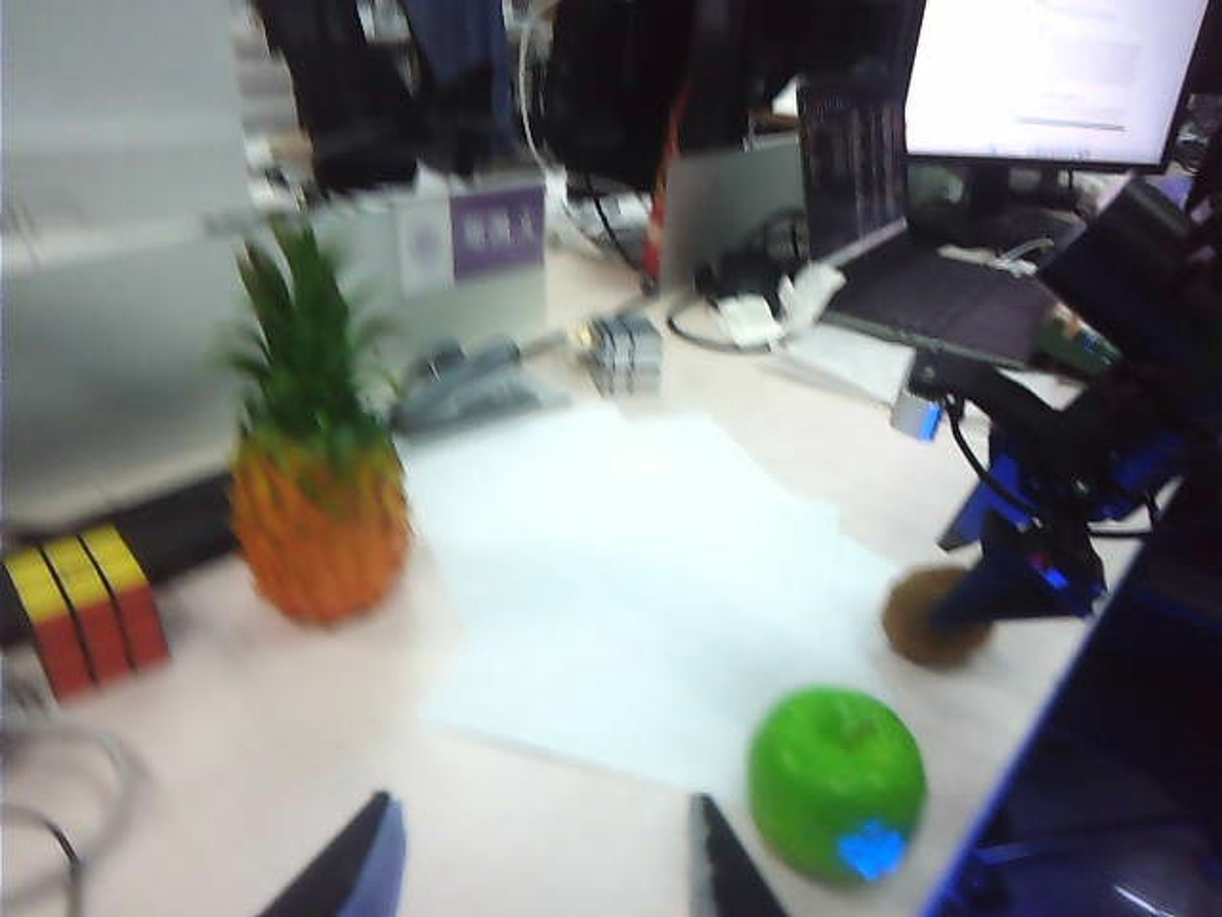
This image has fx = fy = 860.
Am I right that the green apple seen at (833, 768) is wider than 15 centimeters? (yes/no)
no
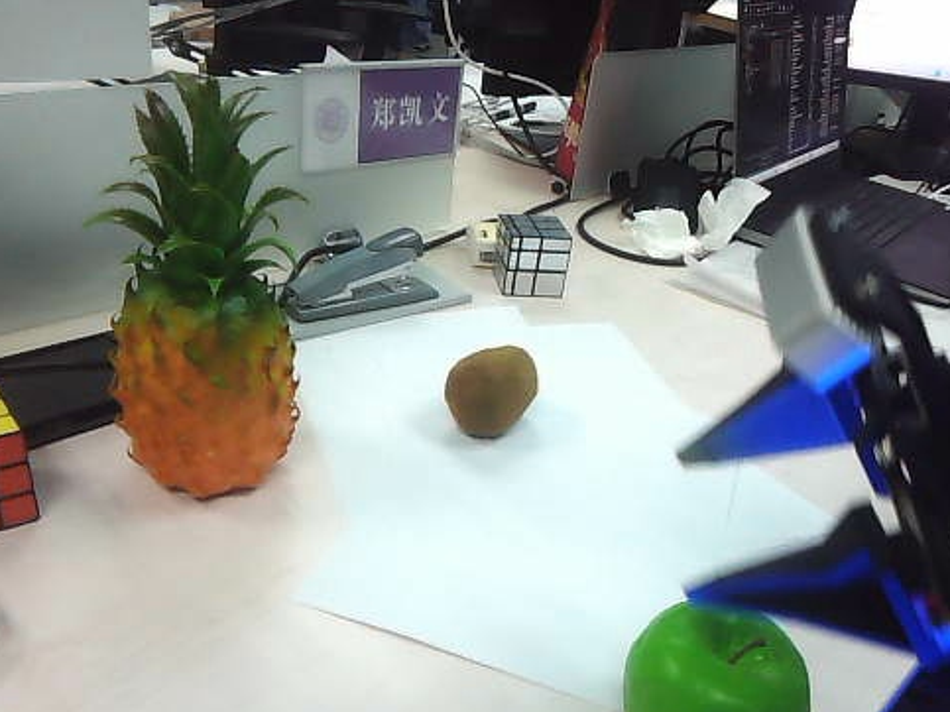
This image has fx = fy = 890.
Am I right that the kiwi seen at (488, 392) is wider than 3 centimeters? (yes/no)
yes
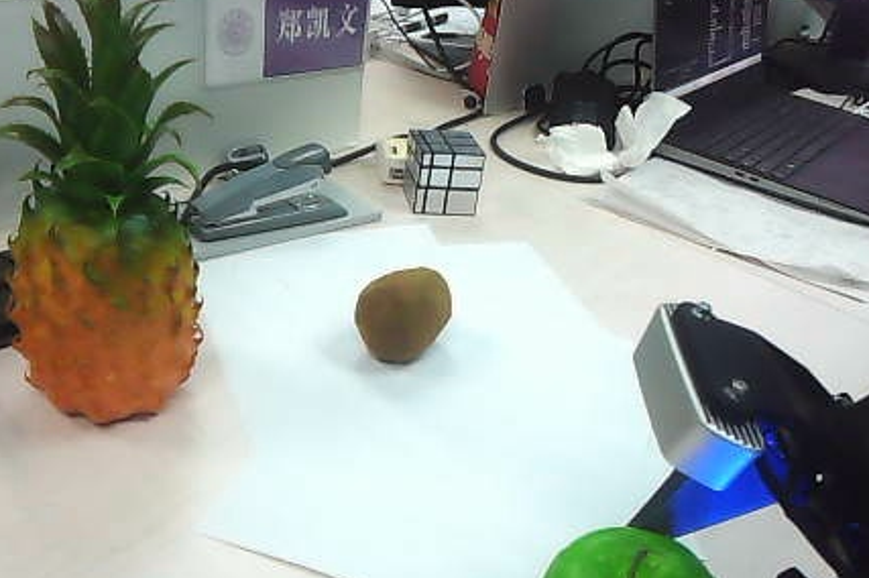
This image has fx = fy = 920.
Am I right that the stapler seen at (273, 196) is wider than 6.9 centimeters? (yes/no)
no
